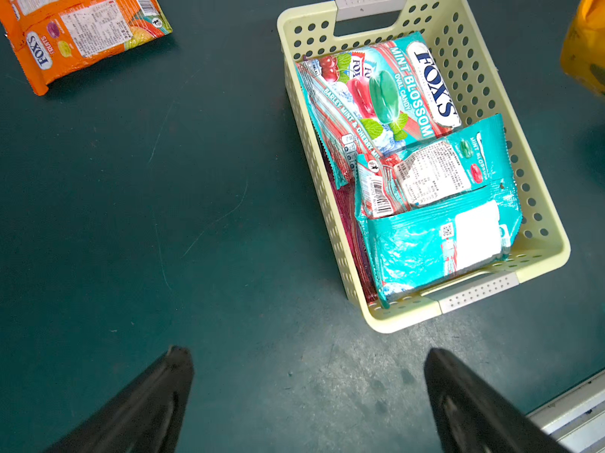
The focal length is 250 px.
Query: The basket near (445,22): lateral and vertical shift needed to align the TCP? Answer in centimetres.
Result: Right 15.9 cm, then up 14.6 cm.
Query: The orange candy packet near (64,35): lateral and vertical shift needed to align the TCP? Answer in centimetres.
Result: Left 26.9 cm, then up 13.2 cm.
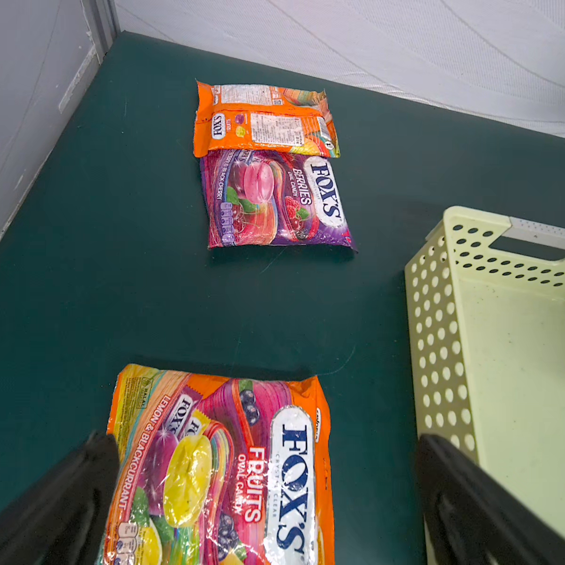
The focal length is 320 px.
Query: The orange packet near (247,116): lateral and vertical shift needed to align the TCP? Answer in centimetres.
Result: Left 2.1 cm, then up 7.4 cm.
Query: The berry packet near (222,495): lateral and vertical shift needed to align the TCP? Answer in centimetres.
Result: Left 3.0 cm, then down 13.7 cm.
